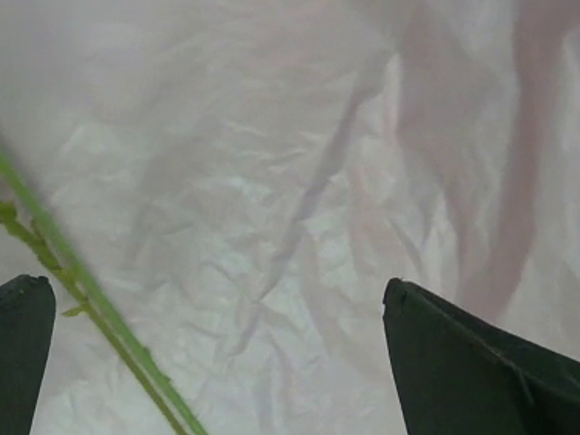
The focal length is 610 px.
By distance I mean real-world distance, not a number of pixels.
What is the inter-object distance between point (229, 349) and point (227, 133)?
0.113 metres

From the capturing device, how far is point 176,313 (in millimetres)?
305

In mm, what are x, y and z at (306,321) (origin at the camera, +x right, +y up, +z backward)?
(8, -56, -330)

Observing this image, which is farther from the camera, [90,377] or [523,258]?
[523,258]

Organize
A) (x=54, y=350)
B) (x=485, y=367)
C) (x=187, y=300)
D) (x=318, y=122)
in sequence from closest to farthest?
(x=485, y=367)
(x=54, y=350)
(x=187, y=300)
(x=318, y=122)

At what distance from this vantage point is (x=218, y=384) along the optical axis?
311mm

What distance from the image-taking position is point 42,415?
10.99 inches

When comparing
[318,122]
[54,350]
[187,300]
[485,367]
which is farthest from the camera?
[318,122]

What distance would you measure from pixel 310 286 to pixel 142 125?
12.3 centimetres

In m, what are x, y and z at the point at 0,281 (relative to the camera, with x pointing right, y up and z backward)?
(-0.137, -0.030, -0.274)

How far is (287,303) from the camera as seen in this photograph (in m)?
0.327

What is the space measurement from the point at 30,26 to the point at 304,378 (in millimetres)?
229

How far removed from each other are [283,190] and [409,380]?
202mm

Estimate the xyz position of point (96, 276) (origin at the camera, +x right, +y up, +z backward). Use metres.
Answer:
(-0.095, -0.029, -0.290)

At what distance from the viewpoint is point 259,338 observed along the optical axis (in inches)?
12.62

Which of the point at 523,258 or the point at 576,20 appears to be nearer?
the point at 576,20

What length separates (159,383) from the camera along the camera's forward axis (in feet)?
0.980

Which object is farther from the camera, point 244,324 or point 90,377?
point 244,324

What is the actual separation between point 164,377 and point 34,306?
179mm

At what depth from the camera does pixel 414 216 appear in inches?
13.74

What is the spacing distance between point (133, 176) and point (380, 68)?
5.94 inches

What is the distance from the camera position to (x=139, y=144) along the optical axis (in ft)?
0.987

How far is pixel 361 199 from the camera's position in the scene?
342mm
